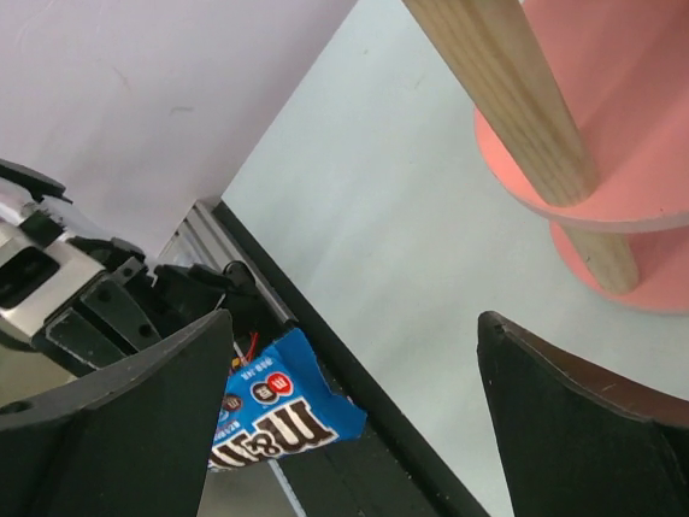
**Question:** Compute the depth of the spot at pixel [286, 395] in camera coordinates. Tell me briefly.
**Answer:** The depth of the spot at pixel [286, 395] is 220 millimeters.

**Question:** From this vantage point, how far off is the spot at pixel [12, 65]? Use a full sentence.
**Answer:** The image puts the spot at pixel [12, 65] at a depth of 628 millimeters.

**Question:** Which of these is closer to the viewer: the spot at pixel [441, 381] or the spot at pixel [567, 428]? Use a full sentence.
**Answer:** Comparing the spot at pixel [441, 381] with the spot at pixel [567, 428], the nearer to the camera is the spot at pixel [567, 428].

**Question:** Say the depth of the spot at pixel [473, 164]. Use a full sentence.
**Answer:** Measured from the camera, the spot at pixel [473, 164] is 516 millimeters away.

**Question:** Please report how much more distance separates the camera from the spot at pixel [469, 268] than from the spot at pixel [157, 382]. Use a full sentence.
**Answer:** Behind the spot at pixel [157, 382], at a greater camera distance, sits the spot at pixel [469, 268], by 382 millimeters.

